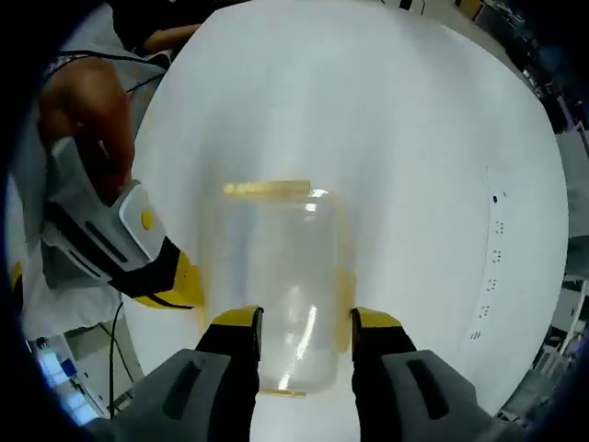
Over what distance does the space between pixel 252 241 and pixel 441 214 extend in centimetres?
21.6

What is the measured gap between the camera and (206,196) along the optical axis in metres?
0.21

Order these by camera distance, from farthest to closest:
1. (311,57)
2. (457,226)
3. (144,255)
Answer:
(311,57)
(457,226)
(144,255)

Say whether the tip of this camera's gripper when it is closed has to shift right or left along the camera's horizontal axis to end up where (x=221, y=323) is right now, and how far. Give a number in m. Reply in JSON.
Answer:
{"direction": "left", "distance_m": 0.052}

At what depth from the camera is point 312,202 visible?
19.3cm

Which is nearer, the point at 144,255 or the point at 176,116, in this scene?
the point at 144,255

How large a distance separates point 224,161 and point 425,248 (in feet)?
0.83

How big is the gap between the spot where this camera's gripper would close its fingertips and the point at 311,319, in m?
0.08

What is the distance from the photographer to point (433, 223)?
18.7 centimetres

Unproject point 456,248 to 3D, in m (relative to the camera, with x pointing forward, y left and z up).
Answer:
(0.183, -0.191, -0.030)

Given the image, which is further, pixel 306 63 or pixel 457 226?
pixel 306 63

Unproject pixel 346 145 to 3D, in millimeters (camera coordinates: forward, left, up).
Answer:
(197, -49, 86)

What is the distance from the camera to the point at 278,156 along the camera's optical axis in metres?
0.20

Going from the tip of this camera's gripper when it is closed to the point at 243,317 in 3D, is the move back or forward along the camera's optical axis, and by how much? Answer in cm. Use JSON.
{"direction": "back", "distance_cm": 3.6}

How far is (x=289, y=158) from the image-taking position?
202 millimetres

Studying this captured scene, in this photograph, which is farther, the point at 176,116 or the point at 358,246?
the point at 176,116

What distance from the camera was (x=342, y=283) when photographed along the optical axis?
0.19m

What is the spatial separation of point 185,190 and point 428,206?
29.3cm

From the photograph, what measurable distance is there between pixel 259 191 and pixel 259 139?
6.3cm

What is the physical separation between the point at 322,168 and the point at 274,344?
20.8 cm

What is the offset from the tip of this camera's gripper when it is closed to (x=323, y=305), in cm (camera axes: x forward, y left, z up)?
(6.3, -1.1, -3.0)

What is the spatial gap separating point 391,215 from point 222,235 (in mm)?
186

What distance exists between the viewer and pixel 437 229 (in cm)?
18.6

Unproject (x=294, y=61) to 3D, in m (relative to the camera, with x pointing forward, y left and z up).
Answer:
(0.207, 0.011, 0.233)

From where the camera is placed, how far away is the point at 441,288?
0.602 ft

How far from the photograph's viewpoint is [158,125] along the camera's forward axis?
0.22m

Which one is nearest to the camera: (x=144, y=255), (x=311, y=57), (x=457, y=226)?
(x=144, y=255)
